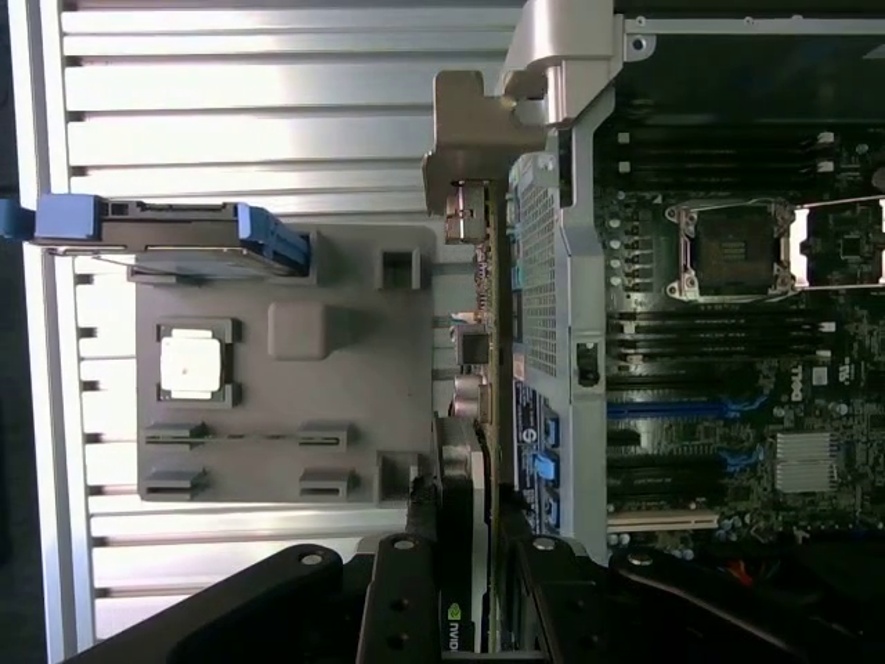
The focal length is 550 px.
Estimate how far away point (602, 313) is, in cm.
24.7
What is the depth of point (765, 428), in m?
0.406
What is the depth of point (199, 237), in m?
0.252
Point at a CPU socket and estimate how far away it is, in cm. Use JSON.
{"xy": [733, 241], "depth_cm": 39.7}
